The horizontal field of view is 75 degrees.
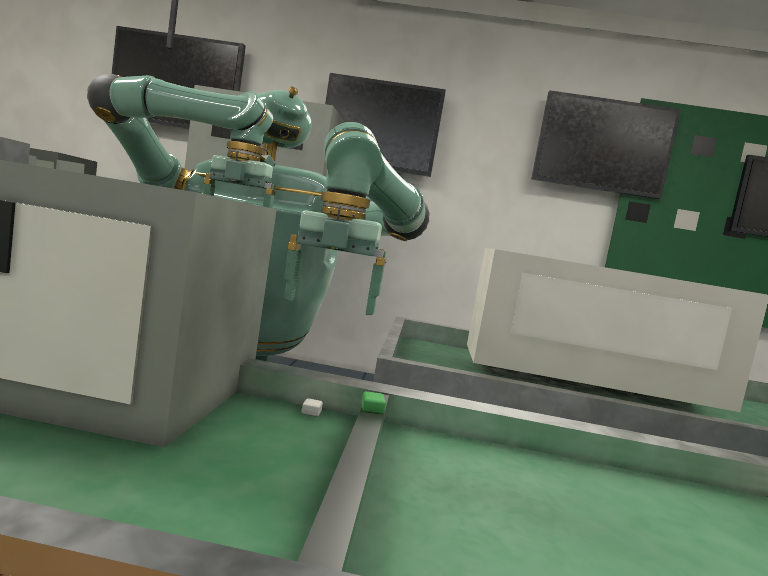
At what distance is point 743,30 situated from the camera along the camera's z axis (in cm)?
360.0

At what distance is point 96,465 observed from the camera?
57.6 centimetres

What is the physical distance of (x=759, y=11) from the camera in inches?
144.51

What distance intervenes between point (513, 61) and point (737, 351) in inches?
119.02

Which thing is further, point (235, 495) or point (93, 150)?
point (93, 150)

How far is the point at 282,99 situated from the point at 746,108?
403.5 centimetres

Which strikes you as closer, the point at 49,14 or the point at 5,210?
the point at 5,210

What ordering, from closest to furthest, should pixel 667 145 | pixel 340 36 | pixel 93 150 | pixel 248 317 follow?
pixel 248 317 → pixel 667 145 → pixel 340 36 → pixel 93 150

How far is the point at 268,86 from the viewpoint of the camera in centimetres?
405.6

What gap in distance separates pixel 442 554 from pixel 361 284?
3.636 meters

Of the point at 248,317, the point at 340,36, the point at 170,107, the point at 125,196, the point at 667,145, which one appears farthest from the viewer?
the point at 340,36

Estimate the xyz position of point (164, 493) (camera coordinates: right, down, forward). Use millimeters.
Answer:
(-240, 225, 544)

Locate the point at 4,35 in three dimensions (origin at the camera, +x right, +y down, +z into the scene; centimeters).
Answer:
(-322.3, -214.4, 422.3)

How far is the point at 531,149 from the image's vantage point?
3909 mm

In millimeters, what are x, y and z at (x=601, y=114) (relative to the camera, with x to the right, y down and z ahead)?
(1615, -1288, 3692)

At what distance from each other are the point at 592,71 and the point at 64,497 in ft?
13.983

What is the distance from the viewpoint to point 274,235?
3.985 ft

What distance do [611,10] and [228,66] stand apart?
2.972m

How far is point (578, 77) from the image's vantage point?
382.9 centimetres

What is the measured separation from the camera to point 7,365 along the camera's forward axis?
0.649 meters

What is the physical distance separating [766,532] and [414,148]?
136.55 inches

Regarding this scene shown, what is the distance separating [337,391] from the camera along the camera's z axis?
86.5 centimetres

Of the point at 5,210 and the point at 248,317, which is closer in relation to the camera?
the point at 5,210
